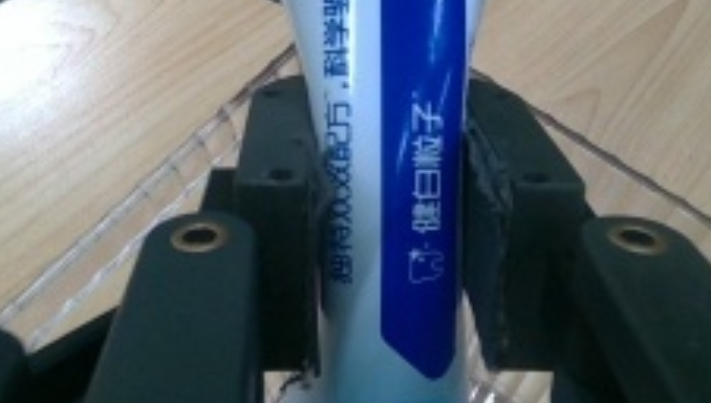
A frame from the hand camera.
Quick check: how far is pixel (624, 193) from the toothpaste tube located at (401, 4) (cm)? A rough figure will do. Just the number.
17
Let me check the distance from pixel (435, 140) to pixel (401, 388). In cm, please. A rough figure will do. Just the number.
3
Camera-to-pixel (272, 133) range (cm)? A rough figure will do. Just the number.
9
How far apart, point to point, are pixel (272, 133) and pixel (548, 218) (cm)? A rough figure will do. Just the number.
4
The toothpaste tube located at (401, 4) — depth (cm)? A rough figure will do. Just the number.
9
